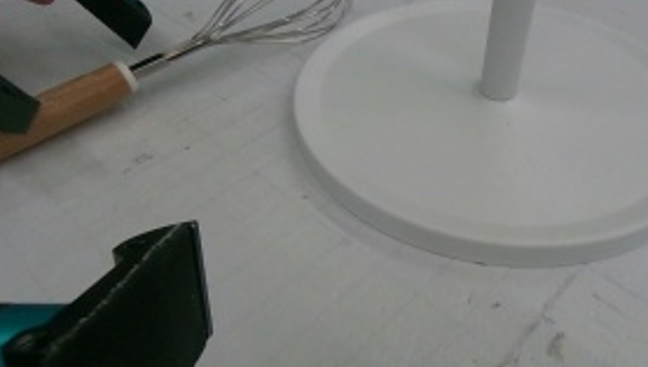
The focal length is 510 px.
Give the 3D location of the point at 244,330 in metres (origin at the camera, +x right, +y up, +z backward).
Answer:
(-0.027, -0.050, -0.174)

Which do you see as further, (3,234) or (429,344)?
(3,234)

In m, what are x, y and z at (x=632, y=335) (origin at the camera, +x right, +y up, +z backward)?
(0.106, -0.052, -0.159)

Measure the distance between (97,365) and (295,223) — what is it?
0.14m

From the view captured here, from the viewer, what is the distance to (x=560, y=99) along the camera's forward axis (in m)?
0.24

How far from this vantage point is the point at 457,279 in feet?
0.59

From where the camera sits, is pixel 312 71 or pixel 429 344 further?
pixel 312 71

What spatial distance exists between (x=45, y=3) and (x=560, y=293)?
293mm

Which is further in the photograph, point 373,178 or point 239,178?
point 239,178

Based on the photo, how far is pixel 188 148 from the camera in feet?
0.83

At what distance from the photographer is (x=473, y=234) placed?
18.7 cm

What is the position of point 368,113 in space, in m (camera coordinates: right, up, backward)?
(0.022, 0.033, -0.242)

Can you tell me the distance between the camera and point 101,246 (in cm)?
21.0

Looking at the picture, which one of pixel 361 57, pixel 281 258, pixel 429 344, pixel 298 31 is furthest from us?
pixel 298 31

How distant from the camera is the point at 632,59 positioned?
0.876 feet

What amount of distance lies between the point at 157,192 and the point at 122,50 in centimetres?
13.9

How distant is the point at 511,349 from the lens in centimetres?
15.8

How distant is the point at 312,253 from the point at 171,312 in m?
0.12

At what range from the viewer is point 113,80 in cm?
26.5

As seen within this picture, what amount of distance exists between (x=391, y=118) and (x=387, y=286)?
0.09m

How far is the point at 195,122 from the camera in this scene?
0.878 feet

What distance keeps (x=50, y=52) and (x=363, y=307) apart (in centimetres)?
26.6

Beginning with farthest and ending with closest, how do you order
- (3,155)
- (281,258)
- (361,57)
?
(361,57), (3,155), (281,258)
